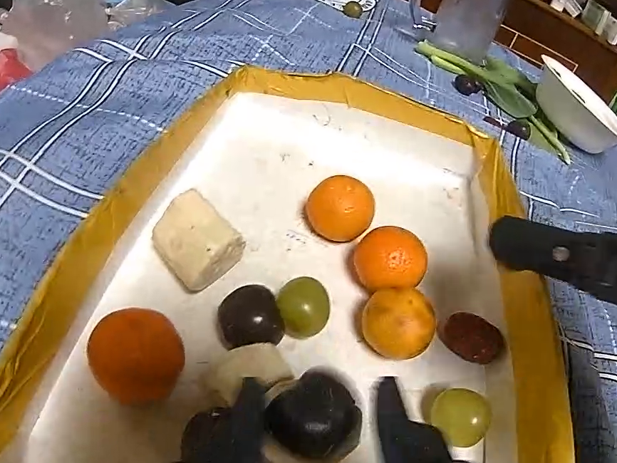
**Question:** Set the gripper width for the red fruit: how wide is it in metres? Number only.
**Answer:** 0.021

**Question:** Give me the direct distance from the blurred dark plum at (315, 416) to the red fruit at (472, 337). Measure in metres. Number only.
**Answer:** 0.112

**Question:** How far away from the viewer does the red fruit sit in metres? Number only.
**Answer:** 0.195

